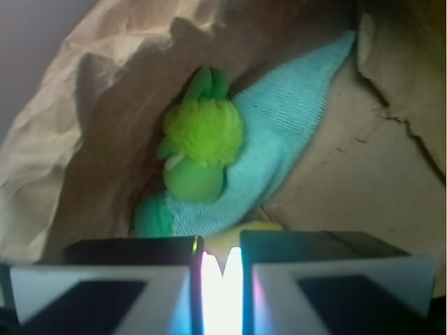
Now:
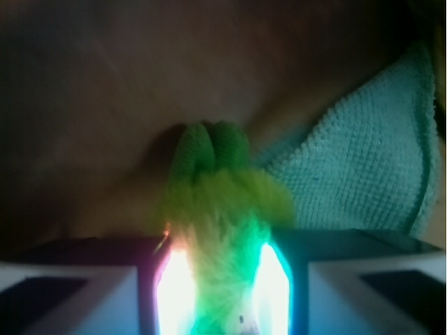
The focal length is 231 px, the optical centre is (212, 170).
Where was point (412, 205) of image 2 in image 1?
[304, 147]
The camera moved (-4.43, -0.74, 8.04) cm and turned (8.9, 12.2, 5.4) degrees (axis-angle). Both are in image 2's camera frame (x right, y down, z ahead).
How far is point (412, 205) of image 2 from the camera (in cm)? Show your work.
Match in image 1: (304, 147)
Lens distortion: too large to triangulate
Estimated depth: about 7.5 cm
